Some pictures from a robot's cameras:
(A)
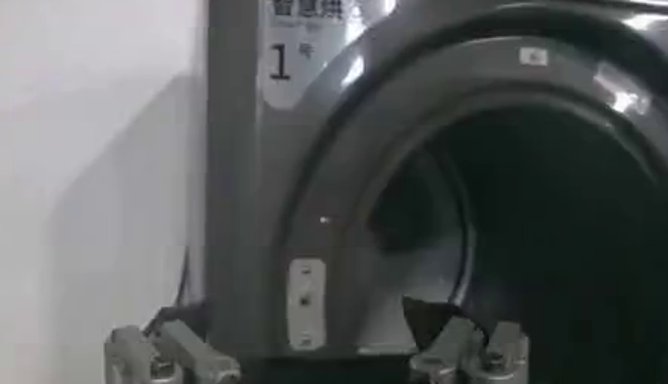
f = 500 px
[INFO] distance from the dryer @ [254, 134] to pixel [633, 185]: 43.8 centimetres
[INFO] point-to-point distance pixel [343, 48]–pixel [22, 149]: 97.6 centimetres
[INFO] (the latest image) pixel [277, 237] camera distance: 46.2 centimetres
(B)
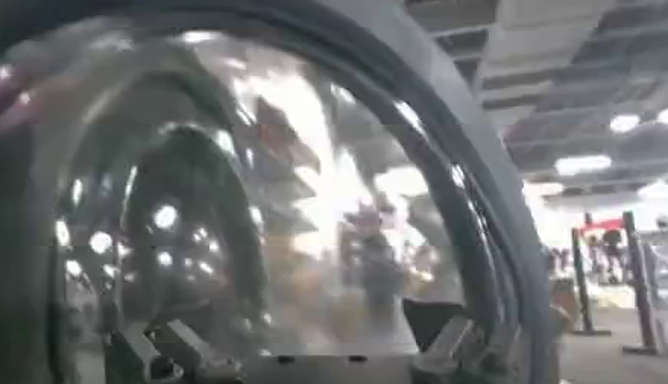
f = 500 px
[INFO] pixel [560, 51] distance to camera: 635.5 centimetres
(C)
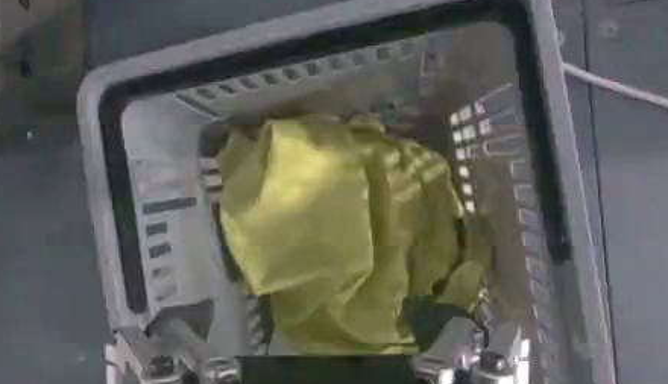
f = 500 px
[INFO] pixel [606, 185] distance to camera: 40.5 centimetres
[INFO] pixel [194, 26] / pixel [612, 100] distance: 35.0 centimetres
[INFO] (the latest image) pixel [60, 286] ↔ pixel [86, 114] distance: 28.8 centimetres
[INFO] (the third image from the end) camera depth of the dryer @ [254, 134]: 45.6 centimetres
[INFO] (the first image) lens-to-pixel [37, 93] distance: 111.2 centimetres
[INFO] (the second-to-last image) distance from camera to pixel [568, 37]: 598.8 centimetres
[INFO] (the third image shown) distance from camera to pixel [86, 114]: 26.4 centimetres
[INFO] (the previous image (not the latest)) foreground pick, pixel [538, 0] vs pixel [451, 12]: pixel [538, 0]
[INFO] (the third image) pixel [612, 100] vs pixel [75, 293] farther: pixel [75, 293]
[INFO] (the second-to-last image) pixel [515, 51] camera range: 641.3 centimetres
